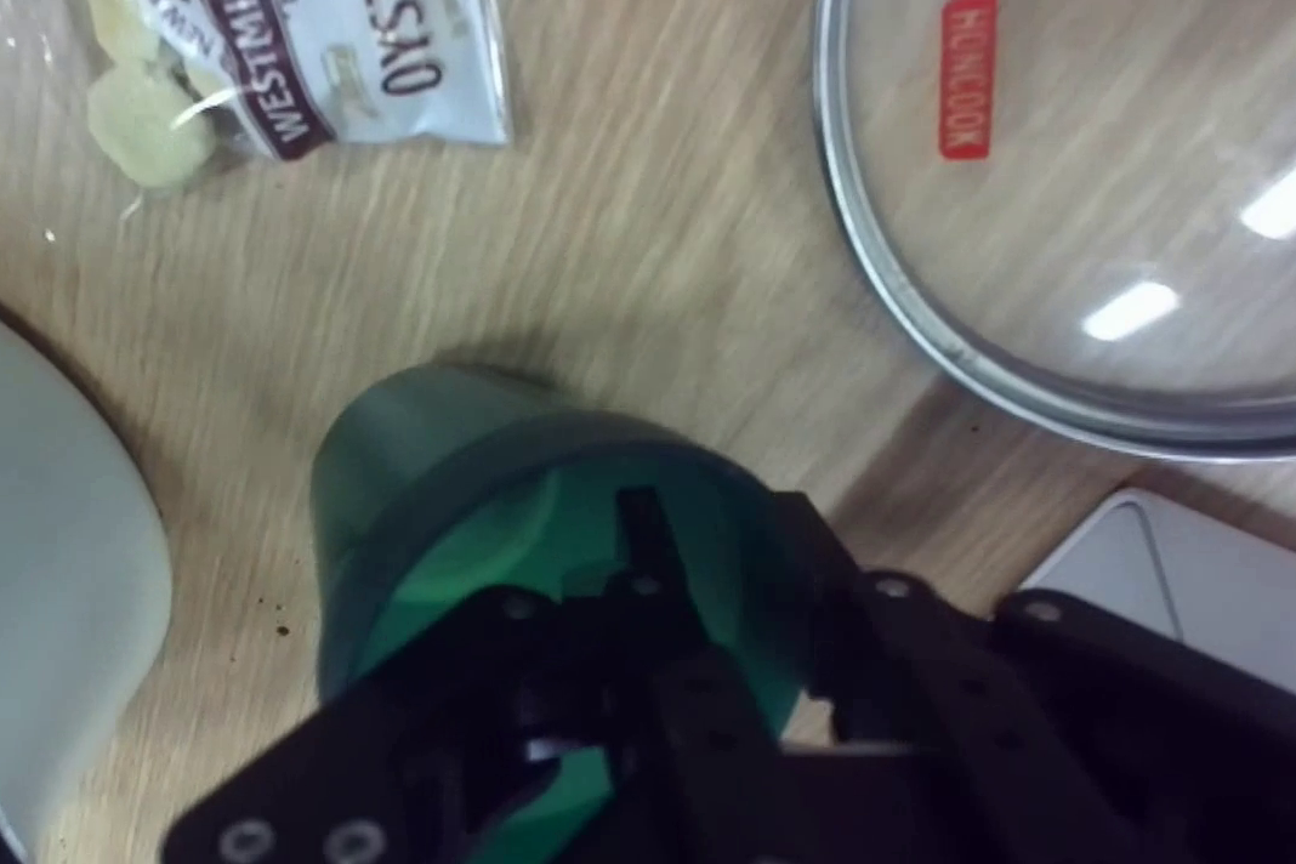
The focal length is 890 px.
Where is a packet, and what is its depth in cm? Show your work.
Position in the image: (262, 77)
Opposite edges: (87, 94), (505, 94)
Span in the image = 505 - 87 = 418 px
Physical span: about 7.9 cm
Distance from the camera = focal length * physical span / span in the image = 890 * 7.9 / 418 = 16.8 cm
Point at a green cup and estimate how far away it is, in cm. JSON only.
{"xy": [472, 471], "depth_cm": 13.6}
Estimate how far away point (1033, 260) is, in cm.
17.3
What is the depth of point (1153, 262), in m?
0.170
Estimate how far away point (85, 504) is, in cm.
18.4
